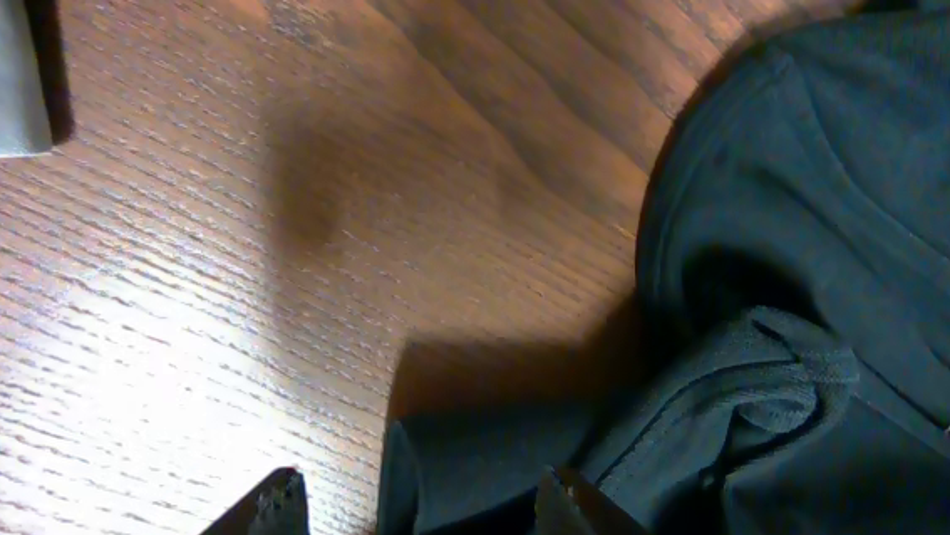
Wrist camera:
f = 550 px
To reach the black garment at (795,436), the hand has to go right.
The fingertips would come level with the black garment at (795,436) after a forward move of 6.3cm.
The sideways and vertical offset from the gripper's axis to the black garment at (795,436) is 11.7cm to the right and 4.0cm down.
